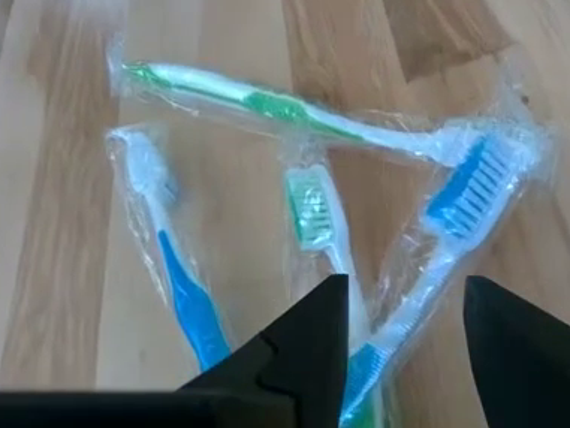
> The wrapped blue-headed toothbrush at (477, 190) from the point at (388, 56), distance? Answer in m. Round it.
approx. 0.07 metres
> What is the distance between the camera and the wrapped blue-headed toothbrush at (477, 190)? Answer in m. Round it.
approx. 0.14 metres
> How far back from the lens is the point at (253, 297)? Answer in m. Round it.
approx. 0.16 metres
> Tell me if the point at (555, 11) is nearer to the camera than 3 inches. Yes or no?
no
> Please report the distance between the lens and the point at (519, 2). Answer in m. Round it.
approx. 0.16 metres
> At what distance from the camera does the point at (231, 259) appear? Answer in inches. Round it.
approx. 7 inches
